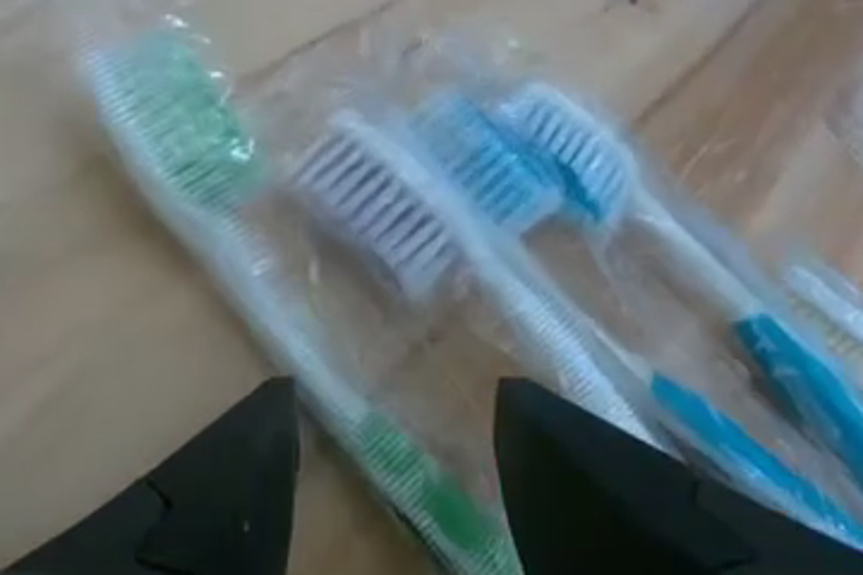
To bring the fingertips to the green-bristled wrapped toothbrush at <250, 291>, the gripper must move two centimetres to the left, one centimetre up and zero centimetres forward.
